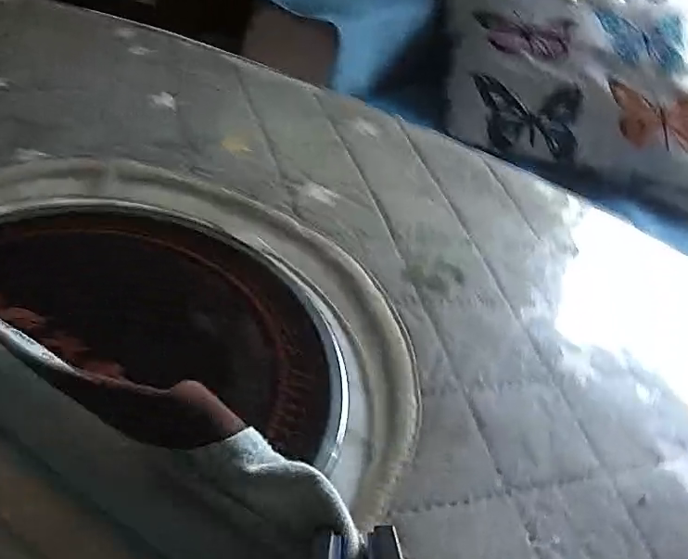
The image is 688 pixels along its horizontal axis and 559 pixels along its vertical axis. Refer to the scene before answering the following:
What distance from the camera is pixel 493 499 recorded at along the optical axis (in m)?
0.25

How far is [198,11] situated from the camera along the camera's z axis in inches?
96.78

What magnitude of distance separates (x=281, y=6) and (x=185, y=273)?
1017 millimetres

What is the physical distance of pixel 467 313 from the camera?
345 mm

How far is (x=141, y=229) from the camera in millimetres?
356

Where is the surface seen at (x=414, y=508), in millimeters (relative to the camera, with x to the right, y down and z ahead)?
(26, 84, 243)

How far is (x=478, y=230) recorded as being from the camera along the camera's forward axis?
1.358ft

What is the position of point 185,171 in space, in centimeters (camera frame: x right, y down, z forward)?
(-9.5, -6.6, 40.6)

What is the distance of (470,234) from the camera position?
1.342ft

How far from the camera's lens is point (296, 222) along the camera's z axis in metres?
0.38

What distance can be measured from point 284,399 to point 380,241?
0.13 metres

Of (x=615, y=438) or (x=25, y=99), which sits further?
(x=25, y=99)

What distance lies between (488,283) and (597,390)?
8.7 cm

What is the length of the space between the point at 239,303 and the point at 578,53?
1.25 meters

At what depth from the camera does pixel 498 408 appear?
29.4 centimetres

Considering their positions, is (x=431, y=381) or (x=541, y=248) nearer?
(x=431, y=381)

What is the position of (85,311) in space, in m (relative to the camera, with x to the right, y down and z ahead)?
(-0.118, 0.012, 0.300)

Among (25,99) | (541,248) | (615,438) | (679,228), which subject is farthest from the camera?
(679,228)

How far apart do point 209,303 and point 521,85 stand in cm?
117.7

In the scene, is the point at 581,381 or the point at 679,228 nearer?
the point at 581,381

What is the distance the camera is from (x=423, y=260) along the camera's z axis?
375mm

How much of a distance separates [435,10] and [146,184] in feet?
4.20

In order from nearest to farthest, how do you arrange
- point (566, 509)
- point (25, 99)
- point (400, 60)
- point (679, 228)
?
point (566, 509) < point (25, 99) < point (679, 228) < point (400, 60)
